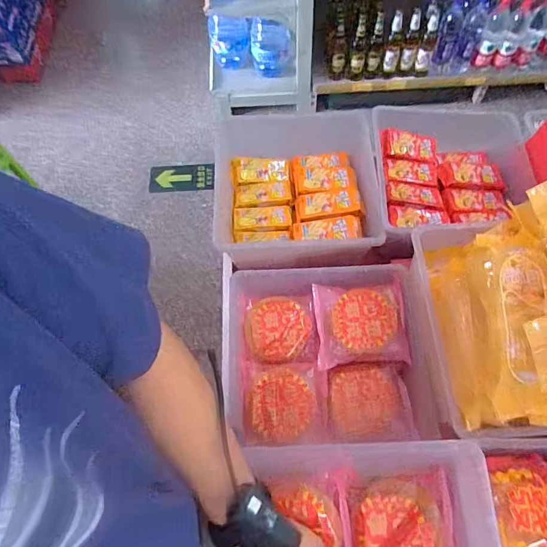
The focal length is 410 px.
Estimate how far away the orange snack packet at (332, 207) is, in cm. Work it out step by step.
Edges: (295, 209), (361, 200)
Physical size ≈ 12.7 cm
Size in the image = √((361 − 295)² + (209 − 200)²) = 67 px
Distance = focal length × physical size / size in the image = 410 × 12.7 / 67 = 77.7 cm
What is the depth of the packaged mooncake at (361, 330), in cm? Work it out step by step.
Edges: (316, 325), (405, 325)
Physical size ≈ 14.4 cm
Size in the image = 405 − 316 = 89 px
Distance = focal length × physical size / size in the image = 410 × 14.4 / 89 = 66.3 cm
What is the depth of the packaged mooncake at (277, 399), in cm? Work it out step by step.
Edges: (281, 364), (281, 444)
Physical size ≈ 12.2 cm
Size in the image = 444 − 364 = 80 px
Distance = focal length × physical size / size in the image = 410 × 12.2 / 80 = 62.5 cm
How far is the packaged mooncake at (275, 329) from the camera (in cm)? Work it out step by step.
Edges: (243, 330), (316, 330)
Physical size ≈ 12.1 cm
Size in the image = 316 − 243 = 73 px
Distance = focal length × physical size / size in the image = 410 × 12.1 / 73 = 68.0 cm
